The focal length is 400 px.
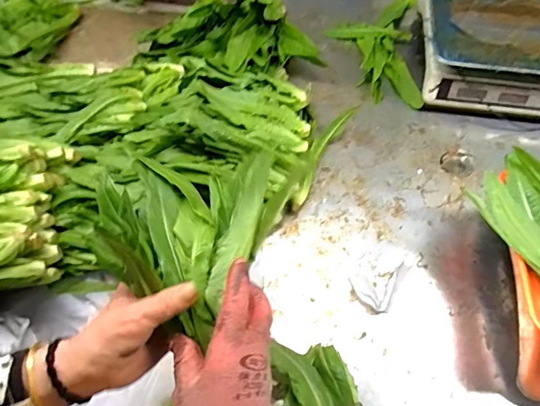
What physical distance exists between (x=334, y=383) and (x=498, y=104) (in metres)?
0.56

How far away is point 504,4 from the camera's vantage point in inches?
29.05

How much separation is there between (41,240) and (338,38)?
0.67m

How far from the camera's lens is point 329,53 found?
2.778 feet

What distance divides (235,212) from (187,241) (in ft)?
0.18

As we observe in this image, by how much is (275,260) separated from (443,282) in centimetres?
24.9

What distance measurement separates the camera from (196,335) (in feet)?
1.16

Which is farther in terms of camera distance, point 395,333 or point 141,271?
point 395,333

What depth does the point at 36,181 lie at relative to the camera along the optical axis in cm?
56.3

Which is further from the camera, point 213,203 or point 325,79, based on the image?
point 325,79

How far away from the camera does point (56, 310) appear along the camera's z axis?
0.55m

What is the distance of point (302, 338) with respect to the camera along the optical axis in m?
0.53

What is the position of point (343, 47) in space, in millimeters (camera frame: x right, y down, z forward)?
(159, -326, 854)

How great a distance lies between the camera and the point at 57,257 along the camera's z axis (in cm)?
55.2

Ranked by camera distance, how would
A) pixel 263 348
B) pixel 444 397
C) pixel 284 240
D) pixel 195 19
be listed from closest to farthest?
pixel 263 348 < pixel 444 397 < pixel 284 240 < pixel 195 19

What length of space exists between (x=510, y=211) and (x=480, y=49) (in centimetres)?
36.3

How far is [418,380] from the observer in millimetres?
495

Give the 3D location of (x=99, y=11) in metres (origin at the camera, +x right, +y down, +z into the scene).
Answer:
(-0.356, -0.405, 0.920)

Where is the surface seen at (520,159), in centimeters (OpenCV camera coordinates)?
(31.7, -5.5, 48.2)

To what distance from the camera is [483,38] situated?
2.320ft

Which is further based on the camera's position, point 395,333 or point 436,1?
point 436,1

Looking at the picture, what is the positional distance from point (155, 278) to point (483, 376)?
0.43 meters

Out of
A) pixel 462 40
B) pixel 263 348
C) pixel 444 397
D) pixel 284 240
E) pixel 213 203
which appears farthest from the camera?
pixel 462 40
